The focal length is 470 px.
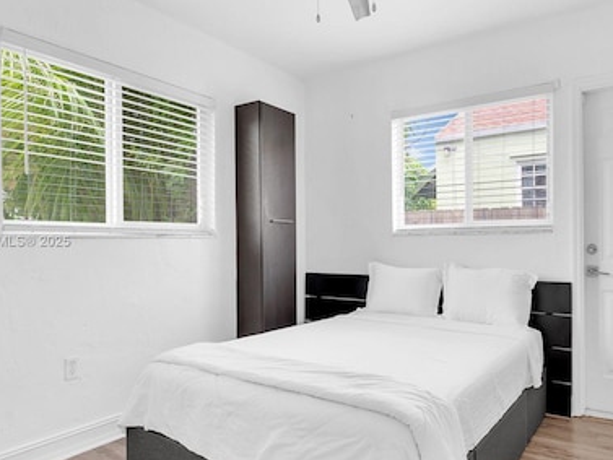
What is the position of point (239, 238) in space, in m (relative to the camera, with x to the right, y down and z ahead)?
(-0.49, 0.07, 3.80)

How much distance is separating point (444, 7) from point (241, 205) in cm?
203

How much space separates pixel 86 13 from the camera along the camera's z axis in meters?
2.97

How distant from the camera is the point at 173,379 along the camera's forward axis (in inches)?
82.0

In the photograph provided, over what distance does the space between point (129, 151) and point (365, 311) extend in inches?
75.9

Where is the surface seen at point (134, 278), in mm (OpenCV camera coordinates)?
(-1051, 314, 3162)

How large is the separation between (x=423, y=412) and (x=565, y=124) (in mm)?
2340

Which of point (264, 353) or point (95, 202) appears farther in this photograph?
point (95, 202)

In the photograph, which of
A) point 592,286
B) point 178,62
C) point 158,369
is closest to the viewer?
point 158,369

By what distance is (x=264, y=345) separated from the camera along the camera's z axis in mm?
2470

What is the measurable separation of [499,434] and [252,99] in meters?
3.09

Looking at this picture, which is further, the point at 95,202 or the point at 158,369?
the point at 95,202

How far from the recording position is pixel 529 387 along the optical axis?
8.07 feet

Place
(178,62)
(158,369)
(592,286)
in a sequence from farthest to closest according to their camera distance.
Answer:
(178,62) > (592,286) > (158,369)

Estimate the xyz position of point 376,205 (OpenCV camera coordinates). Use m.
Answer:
(0.60, -0.20, 3.85)

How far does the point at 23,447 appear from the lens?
262 centimetres

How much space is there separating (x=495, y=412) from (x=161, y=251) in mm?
2350

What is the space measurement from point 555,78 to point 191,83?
99.3 inches

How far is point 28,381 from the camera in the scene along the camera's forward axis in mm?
2674

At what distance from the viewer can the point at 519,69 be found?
3.11 metres

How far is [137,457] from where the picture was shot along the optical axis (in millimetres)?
2228

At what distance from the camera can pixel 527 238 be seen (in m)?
3.01

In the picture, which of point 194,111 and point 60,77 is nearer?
point 60,77
